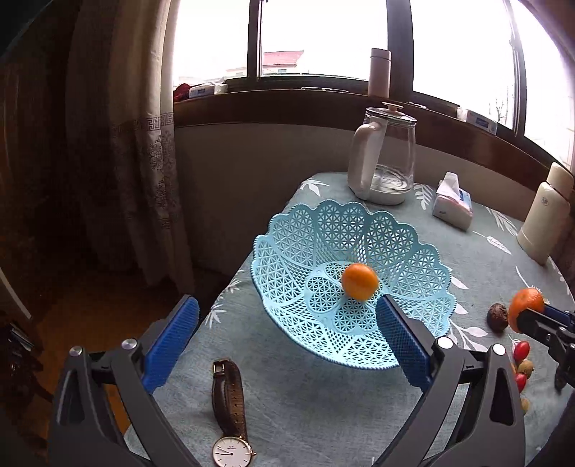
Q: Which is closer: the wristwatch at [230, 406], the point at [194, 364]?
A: the wristwatch at [230, 406]
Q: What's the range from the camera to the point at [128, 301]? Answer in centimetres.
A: 100.1 cm
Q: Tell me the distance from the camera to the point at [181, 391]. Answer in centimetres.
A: 13.7 cm
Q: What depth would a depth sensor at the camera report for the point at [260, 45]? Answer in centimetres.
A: 60.5 cm
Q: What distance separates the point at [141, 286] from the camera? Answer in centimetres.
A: 109.8 cm
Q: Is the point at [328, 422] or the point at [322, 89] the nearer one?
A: the point at [328, 422]
